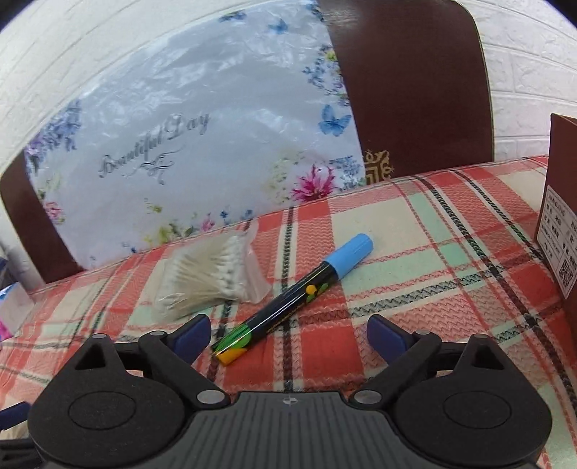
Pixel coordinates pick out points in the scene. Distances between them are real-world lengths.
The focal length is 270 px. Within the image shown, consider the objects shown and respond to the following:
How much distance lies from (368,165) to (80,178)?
14.32 inches

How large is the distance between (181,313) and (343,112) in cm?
24.2

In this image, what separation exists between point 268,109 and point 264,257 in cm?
15.2

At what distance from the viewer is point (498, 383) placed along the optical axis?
0.050 metres

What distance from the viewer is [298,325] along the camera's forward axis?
0.154 m

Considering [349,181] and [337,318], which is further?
[349,181]

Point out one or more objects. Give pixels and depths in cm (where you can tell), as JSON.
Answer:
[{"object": "brown cardboard box", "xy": [563, 224]}, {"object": "plaid cloth", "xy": [415, 253], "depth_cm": 17.5}, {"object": "marker pen", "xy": [294, 298], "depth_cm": 15.7}]

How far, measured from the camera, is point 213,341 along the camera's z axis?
0.524 ft

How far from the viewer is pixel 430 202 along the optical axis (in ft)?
0.700

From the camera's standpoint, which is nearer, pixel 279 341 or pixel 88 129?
pixel 279 341

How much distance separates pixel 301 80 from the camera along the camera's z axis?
0.227 metres

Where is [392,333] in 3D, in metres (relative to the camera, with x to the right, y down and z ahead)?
(0.041, 0.031, 0.099)

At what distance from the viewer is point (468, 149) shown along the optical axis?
0.261 metres

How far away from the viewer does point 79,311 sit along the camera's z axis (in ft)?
0.749

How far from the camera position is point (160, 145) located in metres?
0.253

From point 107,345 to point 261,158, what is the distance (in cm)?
24.2

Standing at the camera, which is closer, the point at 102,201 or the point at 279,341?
the point at 279,341

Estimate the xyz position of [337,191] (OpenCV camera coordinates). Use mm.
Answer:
(52, -72, 294)
